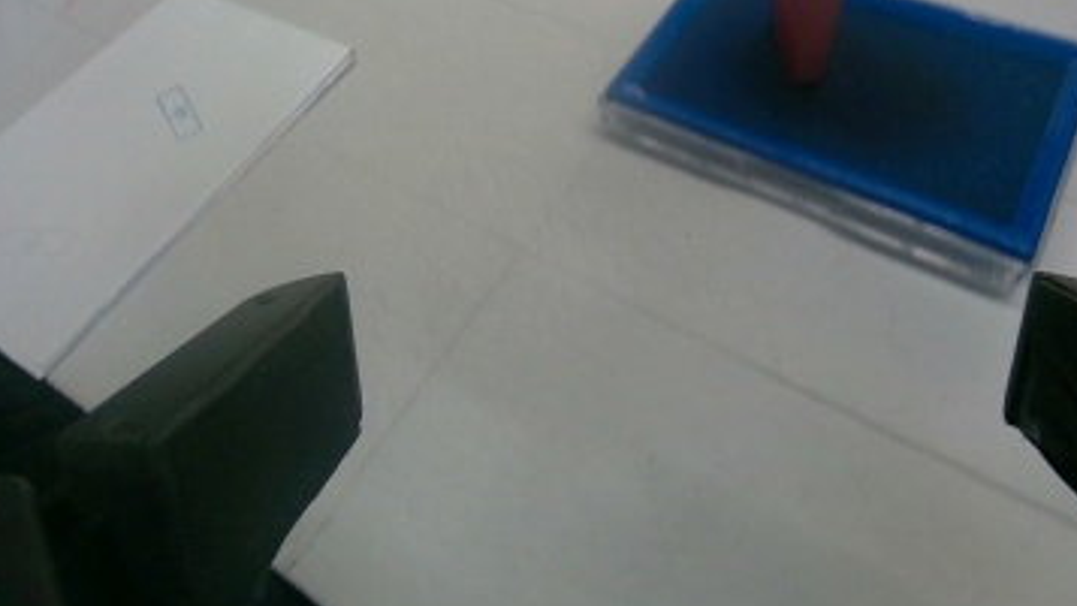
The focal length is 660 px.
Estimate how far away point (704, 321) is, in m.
0.19
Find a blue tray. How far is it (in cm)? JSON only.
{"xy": [930, 131], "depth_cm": 19.6}
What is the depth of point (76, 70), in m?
0.27
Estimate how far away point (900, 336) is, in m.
0.18
